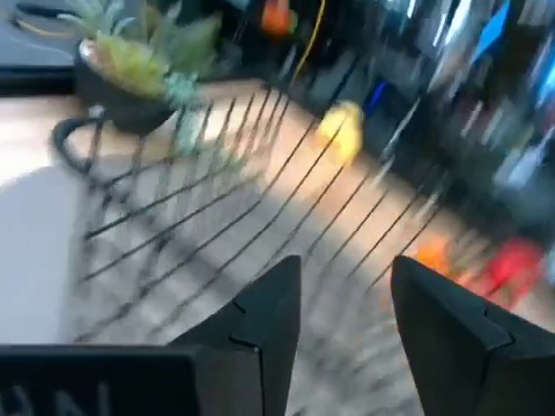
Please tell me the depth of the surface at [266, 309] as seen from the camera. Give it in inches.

2.8

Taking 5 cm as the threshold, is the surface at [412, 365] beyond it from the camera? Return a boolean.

True

